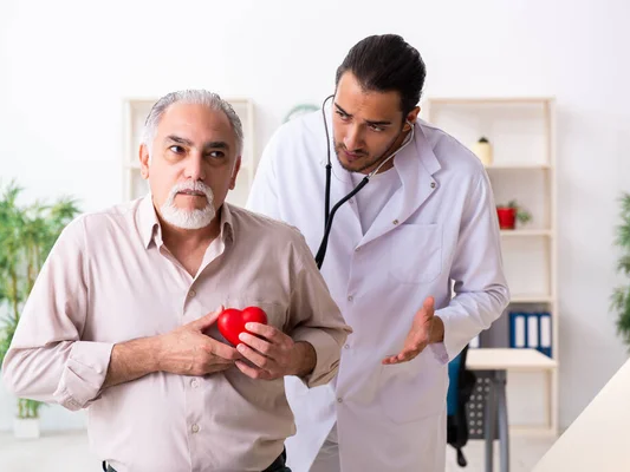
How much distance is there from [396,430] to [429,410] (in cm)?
10

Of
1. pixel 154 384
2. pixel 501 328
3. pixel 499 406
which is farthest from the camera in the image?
pixel 501 328

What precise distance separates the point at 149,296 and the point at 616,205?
4860 millimetres

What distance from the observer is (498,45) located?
584cm

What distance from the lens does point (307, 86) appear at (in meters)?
5.81

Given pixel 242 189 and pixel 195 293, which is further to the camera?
pixel 242 189

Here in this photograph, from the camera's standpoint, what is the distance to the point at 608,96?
19.2 feet

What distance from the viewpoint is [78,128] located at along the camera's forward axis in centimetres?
581

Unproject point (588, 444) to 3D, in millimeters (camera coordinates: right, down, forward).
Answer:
(584, 446, 1910)

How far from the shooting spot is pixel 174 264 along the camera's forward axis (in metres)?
1.59

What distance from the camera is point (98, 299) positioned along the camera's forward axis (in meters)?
1.55

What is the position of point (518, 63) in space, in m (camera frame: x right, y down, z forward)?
(1.33, -1.14, 5.86)

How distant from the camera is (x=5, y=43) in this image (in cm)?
578

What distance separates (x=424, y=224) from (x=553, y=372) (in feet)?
12.9

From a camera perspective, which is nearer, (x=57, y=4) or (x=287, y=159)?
(x=287, y=159)

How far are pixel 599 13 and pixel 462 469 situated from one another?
10.1 feet

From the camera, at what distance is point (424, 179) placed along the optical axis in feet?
7.01

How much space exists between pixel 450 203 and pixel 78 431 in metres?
4.30

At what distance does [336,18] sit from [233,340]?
182 inches

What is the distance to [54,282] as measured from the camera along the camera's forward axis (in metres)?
1.53

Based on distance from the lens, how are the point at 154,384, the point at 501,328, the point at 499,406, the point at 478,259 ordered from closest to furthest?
the point at 154,384 < the point at 478,259 < the point at 499,406 < the point at 501,328

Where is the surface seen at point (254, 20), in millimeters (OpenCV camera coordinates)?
(-393, -1405, 5812)

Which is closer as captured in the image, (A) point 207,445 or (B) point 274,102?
(A) point 207,445
